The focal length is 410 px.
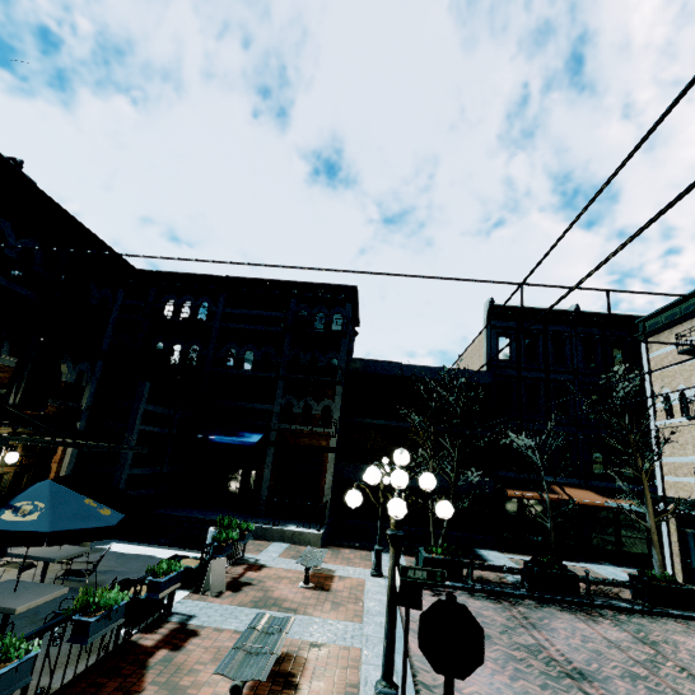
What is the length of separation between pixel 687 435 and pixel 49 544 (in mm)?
22340

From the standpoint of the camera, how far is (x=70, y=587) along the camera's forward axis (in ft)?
32.0

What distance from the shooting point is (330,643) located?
8.28 metres

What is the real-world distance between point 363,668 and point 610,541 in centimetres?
2002

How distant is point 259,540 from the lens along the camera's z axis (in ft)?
55.9

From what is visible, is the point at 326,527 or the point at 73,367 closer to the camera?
the point at 73,367

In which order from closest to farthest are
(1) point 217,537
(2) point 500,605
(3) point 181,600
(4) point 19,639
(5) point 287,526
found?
1. (4) point 19,639
2. (3) point 181,600
3. (1) point 217,537
4. (2) point 500,605
5. (5) point 287,526

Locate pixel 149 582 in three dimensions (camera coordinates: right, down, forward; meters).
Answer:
(-3.69, 4.38, 7.83)

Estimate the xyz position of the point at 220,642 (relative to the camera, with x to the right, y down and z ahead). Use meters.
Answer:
(-2.38, 5.54, 7.93)

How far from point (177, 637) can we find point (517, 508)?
1912 centimetres

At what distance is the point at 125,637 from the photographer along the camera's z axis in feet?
24.2

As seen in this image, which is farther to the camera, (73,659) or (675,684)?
(675,684)

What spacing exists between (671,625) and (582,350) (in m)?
15.2

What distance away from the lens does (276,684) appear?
6.71 metres

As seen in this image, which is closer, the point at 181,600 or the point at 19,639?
the point at 19,639

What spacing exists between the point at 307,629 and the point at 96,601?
14.8 ft

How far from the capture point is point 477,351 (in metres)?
30.2

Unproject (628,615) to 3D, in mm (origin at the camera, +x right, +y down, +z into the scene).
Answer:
(8557, 8134, 12636)

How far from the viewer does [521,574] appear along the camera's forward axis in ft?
46.3

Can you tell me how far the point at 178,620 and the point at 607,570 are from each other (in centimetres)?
1821

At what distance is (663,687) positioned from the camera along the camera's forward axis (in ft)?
26.9

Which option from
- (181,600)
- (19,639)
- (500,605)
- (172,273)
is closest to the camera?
(19,639)

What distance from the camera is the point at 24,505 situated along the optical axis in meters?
6.63
